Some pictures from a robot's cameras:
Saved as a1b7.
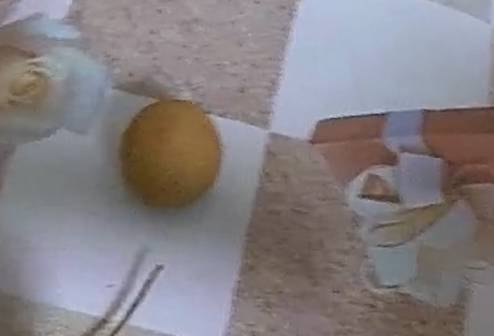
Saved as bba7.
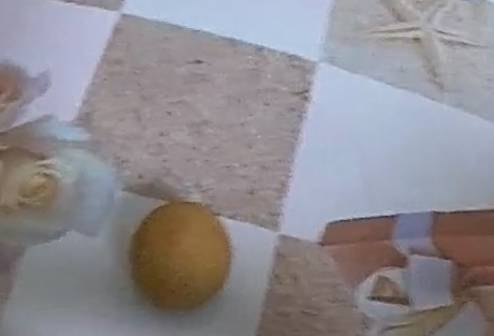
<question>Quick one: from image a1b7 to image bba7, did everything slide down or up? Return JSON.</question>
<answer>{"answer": "down"}</answer>
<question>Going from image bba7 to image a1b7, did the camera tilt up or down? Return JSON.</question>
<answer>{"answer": "down"}</answer>
